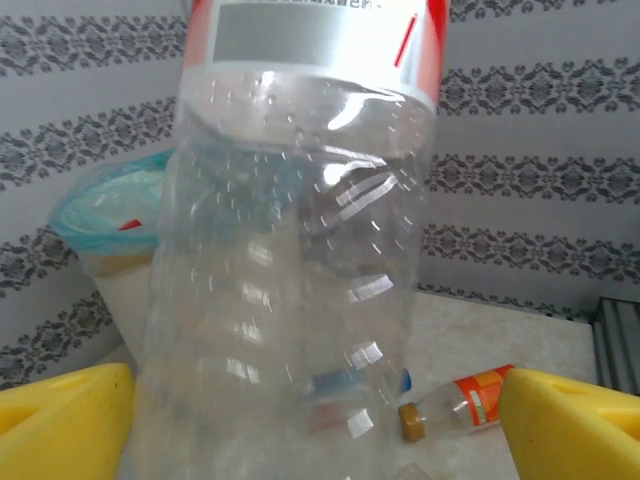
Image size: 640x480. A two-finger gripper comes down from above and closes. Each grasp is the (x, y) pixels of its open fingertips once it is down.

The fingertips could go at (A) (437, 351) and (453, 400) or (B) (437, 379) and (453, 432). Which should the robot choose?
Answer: B

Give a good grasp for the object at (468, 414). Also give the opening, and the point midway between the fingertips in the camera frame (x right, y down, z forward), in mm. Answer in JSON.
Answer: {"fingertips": [[437, 384], [480, 431]], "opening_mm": 76, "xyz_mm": [170, 192, 460]}

